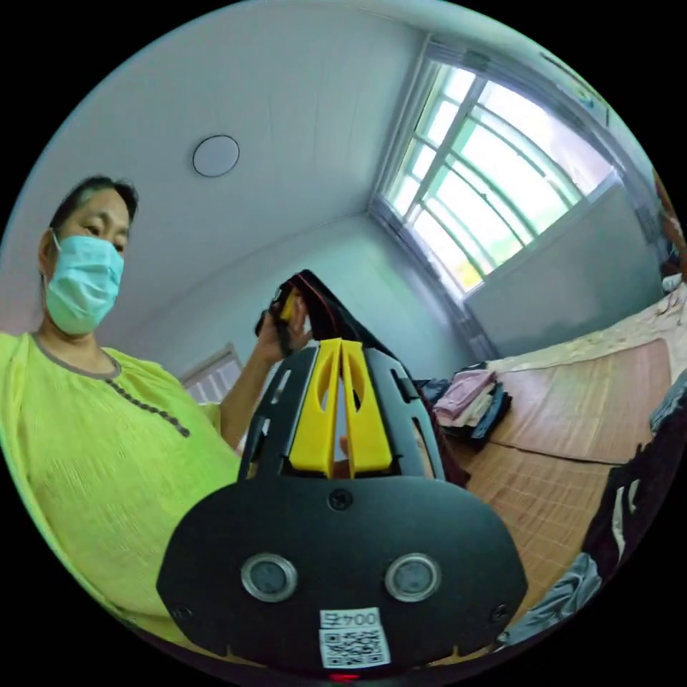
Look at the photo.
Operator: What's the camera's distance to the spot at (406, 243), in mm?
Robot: 2262 millimeters
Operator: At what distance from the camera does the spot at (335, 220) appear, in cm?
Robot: 243.7 centimeters
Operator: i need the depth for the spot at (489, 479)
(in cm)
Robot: 51.2 centimeters
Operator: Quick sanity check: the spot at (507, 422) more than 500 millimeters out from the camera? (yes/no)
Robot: yes
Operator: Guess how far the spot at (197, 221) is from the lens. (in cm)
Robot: 130.8 centimeters
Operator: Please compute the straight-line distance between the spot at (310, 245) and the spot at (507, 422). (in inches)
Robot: 100.9 inches
